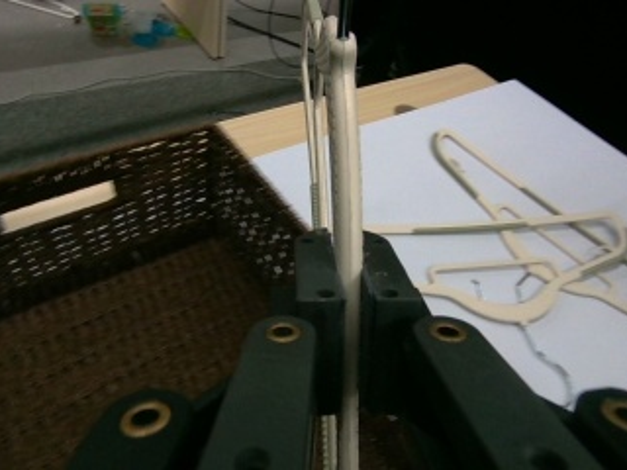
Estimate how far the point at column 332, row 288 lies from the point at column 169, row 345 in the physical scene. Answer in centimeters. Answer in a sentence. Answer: The actual distance between the point at column 169, row 345 and the point at column 332, row 288 is close to 28.2 cm.
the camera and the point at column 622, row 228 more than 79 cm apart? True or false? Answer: false
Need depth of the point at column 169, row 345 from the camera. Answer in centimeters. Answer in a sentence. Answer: The point at column 169, row 345 lies at roughly 32.9 cm from the camera.
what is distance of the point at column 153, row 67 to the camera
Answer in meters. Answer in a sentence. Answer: The range from the camera to the point at column 153, row 67 is 1.696 m.
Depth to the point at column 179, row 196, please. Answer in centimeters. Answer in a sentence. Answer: Looking through the camera, the point at column 179, row 196 is about 36.3 cm away.
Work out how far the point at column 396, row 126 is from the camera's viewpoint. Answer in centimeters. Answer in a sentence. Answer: The camera sees the point at column 396, row 126 at a depth of 59.5 cm.
